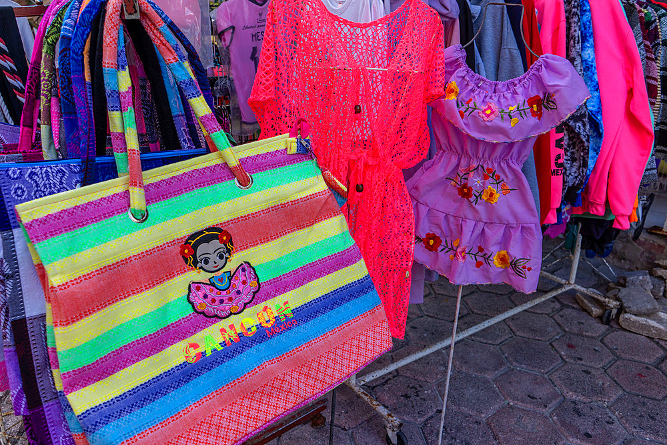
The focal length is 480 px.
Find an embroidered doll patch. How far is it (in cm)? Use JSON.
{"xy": [220, 283], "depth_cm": 71.1}
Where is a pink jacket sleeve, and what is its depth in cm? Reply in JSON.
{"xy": [631, 142], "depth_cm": 134.6}
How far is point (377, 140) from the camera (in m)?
1.109
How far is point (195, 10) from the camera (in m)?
1.107
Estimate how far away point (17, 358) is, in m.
0.669
